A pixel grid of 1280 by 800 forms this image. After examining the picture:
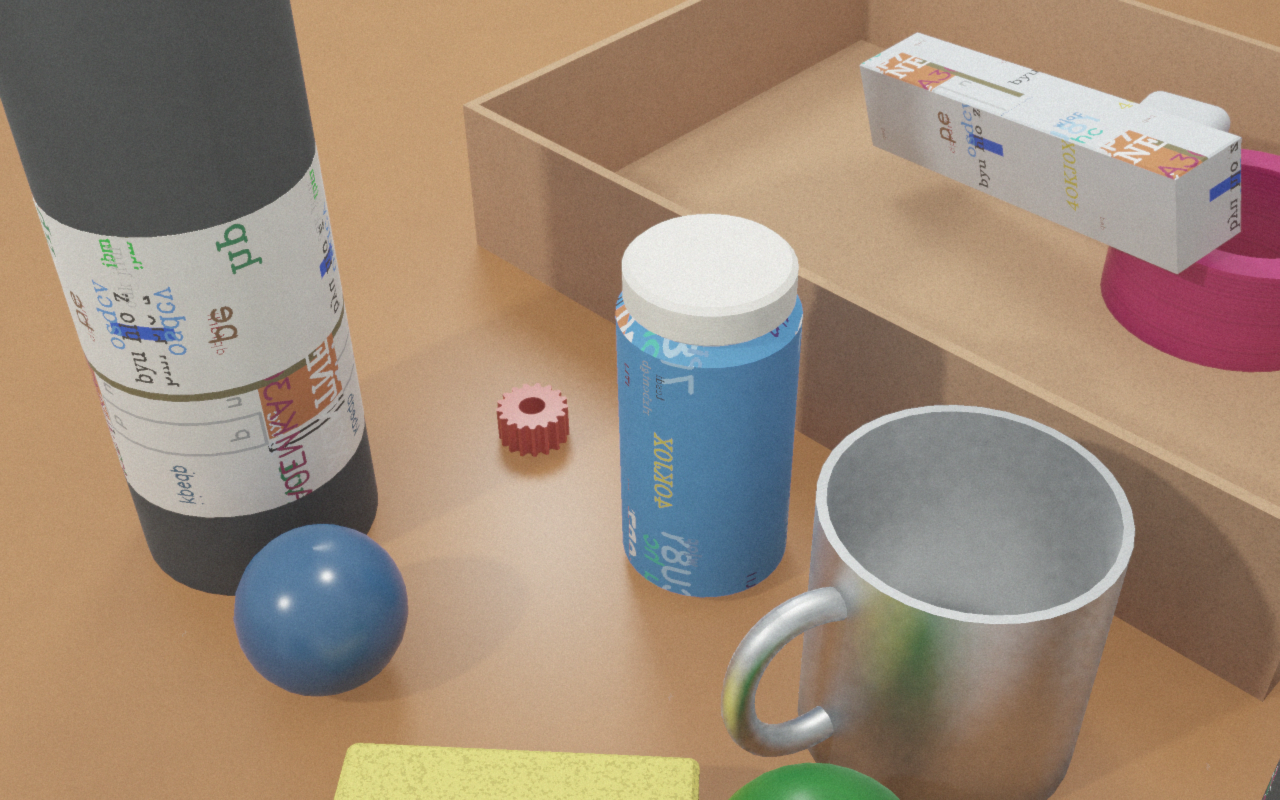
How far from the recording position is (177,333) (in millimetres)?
449

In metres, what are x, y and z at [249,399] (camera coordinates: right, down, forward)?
(-0.127, 0.000, 0.471)

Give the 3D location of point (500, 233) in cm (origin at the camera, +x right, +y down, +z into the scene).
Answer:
(-6.6, -7.8, 68.0)

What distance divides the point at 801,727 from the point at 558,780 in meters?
0.076

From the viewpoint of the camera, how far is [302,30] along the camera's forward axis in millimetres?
882

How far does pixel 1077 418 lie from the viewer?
1.578 ft

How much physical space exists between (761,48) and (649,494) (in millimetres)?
376

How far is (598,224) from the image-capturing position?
0.621 metres

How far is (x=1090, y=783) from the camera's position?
0.459m

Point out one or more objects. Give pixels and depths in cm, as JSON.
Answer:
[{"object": "mug", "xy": [960, 549], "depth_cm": 48.8}, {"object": "box", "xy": [1058, 149], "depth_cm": 59.8}]

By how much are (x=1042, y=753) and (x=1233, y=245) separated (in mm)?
340

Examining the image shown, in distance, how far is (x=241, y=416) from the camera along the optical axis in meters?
0.474

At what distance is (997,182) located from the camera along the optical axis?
0.645 metres

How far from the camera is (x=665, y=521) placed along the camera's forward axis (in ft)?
1.623

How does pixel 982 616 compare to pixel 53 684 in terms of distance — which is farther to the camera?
pixel 53 684

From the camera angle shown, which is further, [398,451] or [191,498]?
[398,451]

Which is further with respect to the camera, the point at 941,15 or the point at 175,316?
the point at 941,15

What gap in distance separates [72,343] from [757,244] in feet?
1.122
